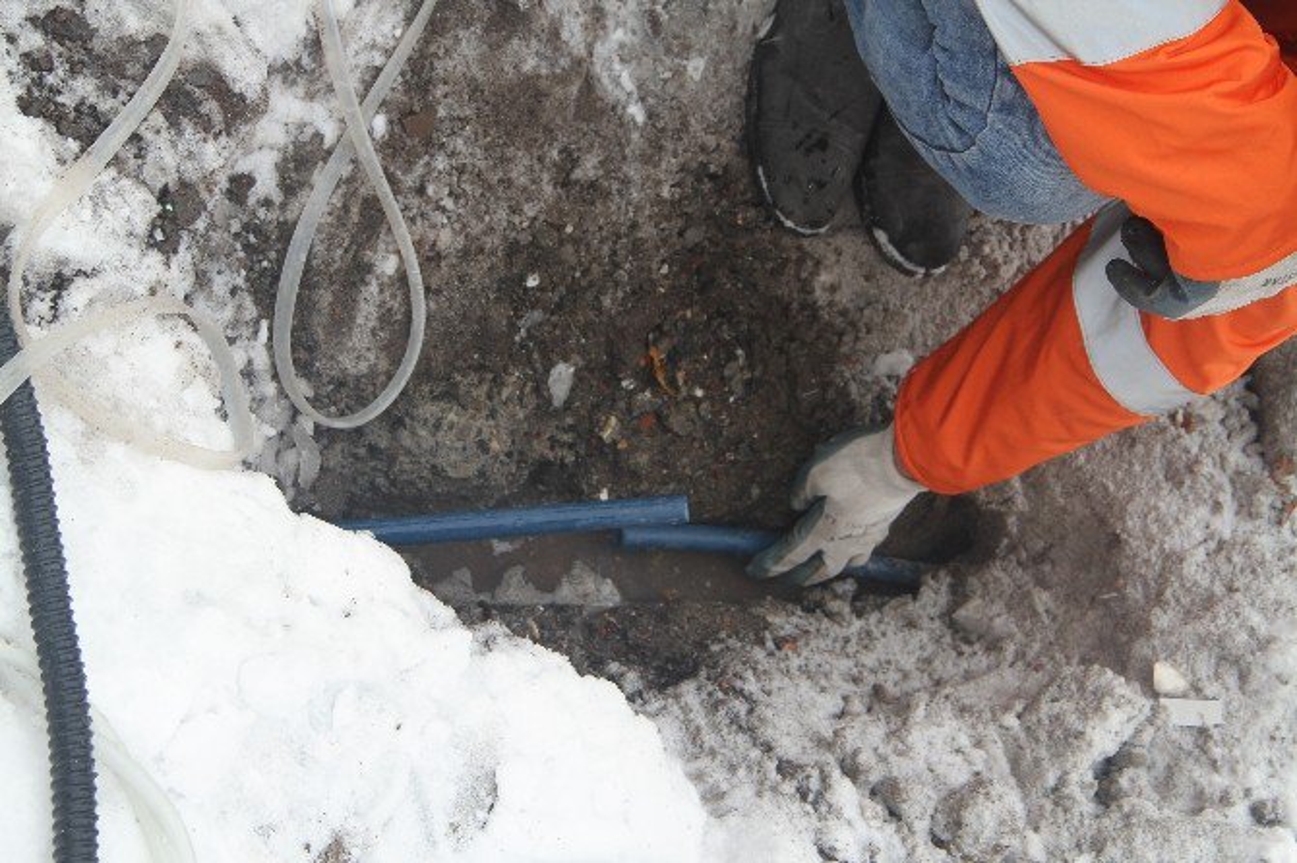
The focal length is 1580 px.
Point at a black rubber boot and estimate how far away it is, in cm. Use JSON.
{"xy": [908, 204], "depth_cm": 188.0}
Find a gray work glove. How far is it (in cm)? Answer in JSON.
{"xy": [839, 509], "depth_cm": 178.8}
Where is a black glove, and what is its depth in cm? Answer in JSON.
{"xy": [1154, 275], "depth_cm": 138.8}
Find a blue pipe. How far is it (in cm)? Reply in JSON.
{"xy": [525, 519], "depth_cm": 170.4}
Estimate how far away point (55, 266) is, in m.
1.320
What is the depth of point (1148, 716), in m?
1.590
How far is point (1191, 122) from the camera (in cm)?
122.8
